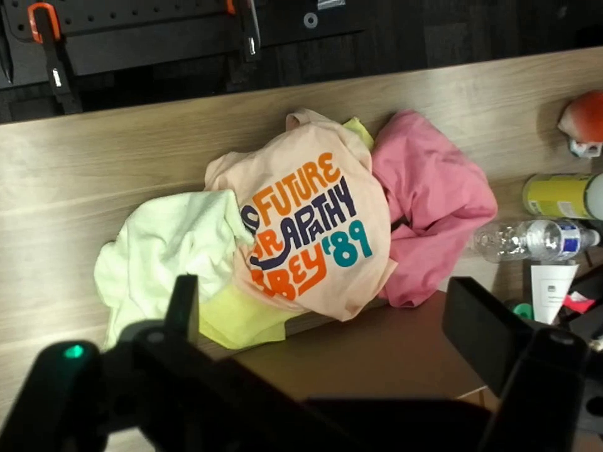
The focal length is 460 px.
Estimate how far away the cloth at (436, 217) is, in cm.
72.1
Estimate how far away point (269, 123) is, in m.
0.649
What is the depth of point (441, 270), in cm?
72.4
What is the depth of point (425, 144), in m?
0.646
